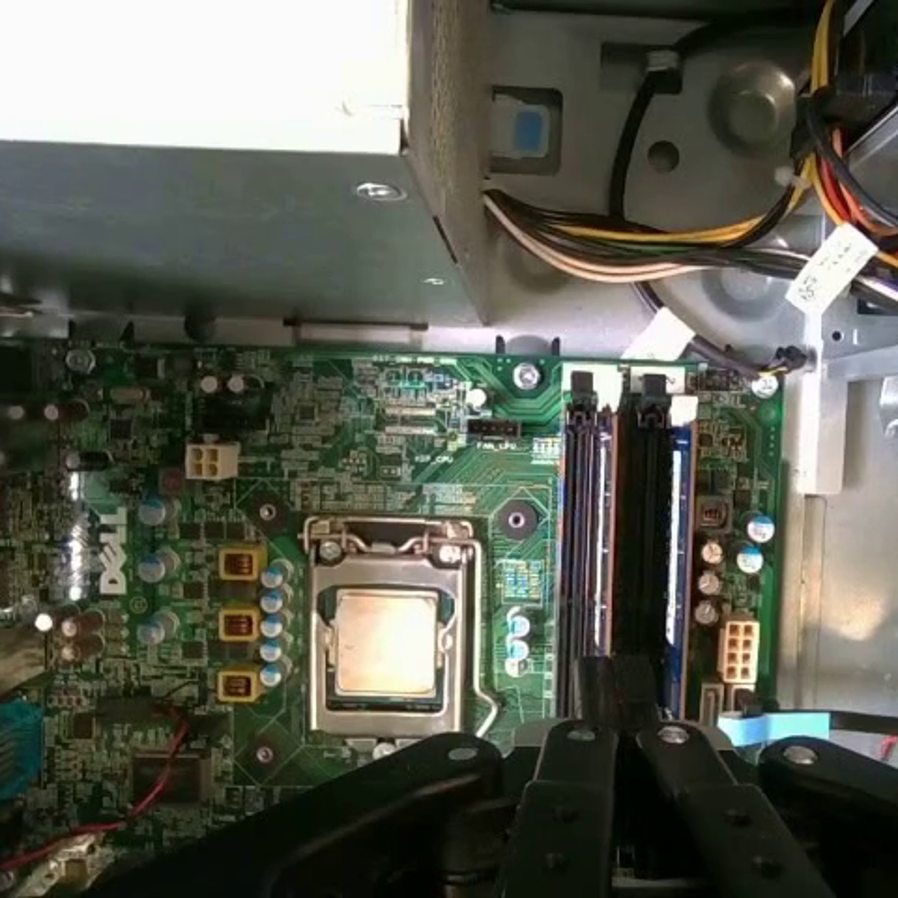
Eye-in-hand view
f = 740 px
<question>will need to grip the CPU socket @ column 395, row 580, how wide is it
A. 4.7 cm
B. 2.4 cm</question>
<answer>A</answer>
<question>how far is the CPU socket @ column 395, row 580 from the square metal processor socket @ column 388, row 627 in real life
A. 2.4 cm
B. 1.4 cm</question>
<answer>B</answer>
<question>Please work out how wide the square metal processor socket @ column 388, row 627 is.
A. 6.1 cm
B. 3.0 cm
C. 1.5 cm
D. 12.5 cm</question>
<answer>B</answer>
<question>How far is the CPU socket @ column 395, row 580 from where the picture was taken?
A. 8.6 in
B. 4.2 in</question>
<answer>A</answer>
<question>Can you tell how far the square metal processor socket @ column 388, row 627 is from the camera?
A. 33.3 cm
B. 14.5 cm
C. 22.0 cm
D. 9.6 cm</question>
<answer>C</answer>
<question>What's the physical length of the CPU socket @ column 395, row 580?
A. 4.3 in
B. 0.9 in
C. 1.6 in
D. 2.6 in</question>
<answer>D</answer>
